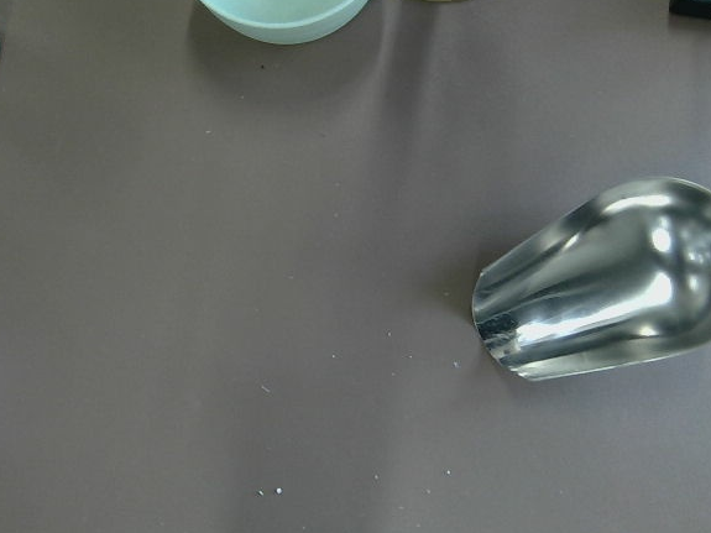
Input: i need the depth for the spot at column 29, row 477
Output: 35.9 centimeters.
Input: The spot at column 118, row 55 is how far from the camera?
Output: 39.9 centimeters.
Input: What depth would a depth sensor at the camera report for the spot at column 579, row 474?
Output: 33.9 centimeters.
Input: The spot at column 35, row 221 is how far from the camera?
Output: 38.5 centimeters.
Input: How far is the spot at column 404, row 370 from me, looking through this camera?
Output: 35.4 centimeters.
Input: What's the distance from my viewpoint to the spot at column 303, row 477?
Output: 34.9 centimeters.
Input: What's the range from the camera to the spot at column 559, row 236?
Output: 33.6 centimeters.
